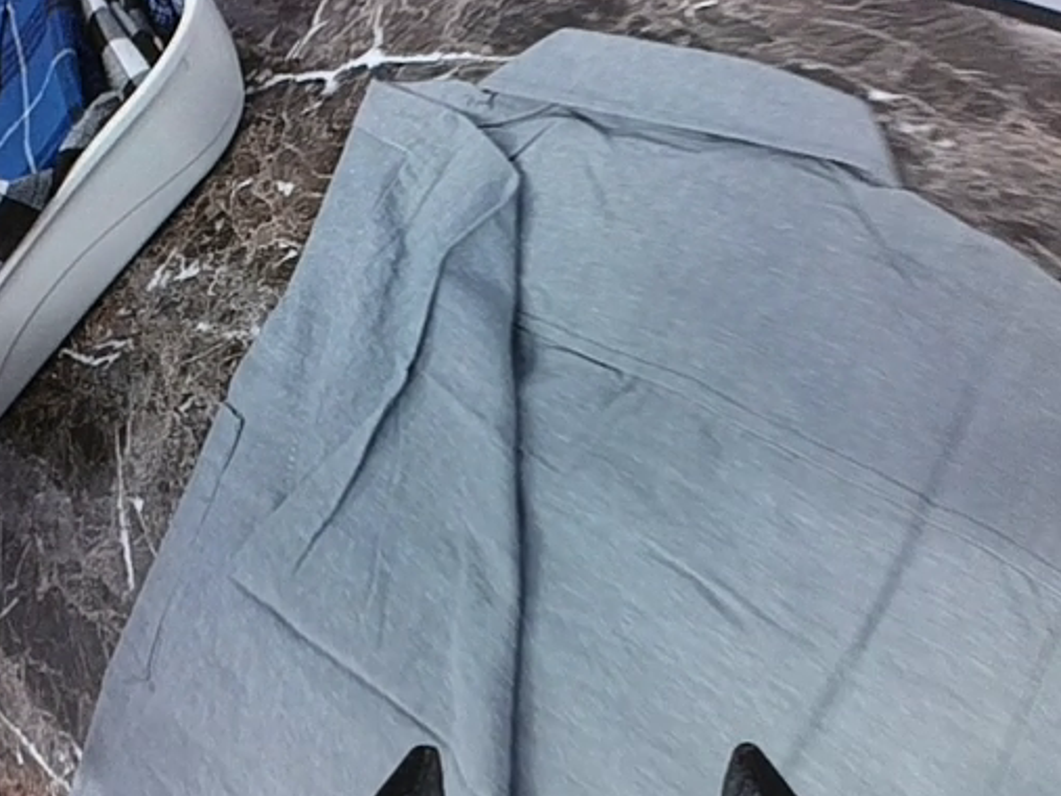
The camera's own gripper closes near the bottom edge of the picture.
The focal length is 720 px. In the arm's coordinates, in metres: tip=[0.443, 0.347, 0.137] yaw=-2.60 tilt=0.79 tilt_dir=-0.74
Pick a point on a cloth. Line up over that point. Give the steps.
Cloth: at (645, 443)
Spot straight below the gripper: (696, 700)
Error right in the picture ≈ -0.014 m
Error up in the picture ≈ 0.083 m
Picture right, in the arm's axes = (cos(yaw), sin(yaw)) = (cos(-2.60), sin(-2.60)) = (-0.857, -0.516)
Picture up, in the arm's axes = (-sin(yaw), cos(yaw)) = (0.516, -0.857)
Move = error right × picture right + error up × picture up = -0.014 × (-0.857, -0.516) + 0.083 × (0.516, -0.857) = (0.055, -0.064) m
Goal = tip + move = (0.443, 0.347) + (0.055, -0.064) = (0.498, 0.283) m
Distance to move = √(0.055² + (-0.064)²) = 0.084 m
Lined up already (within 0.02 m)? 0.084 ≥ 0.02, so no
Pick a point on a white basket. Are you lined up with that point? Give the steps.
White basket: at (170, 130)
Spot straight below the gripper: (696, 700)
Error right in the picture ≈ -0.239 m
Error up in the picture ≈ 0.250 m
Picture right, in the arm's axes = (cos(yaw), sin(yaw)) = (cos(-2.60), sin(-2.60)) = (-0.857, -0.516)
Picture up, in the arm's axes = (-sin(yaw), cos(yaw)) = (0.516, -0.857)
Move = error right × picture right + error up × picture up = -0.239 × (-0.857, -0.516) + 0.250 × (0.516, -0.857) = (0.334, -0.091) m
Goal = tip + move = (0.443, 0.347) + (0.334, -0.091) = (0.777, 0.256) m
Distance to move = √(0.334² + (-0.091)²) = 0.346 m
Lined up (within 0.02 m)? 0.346 ≥ 0.02, so no
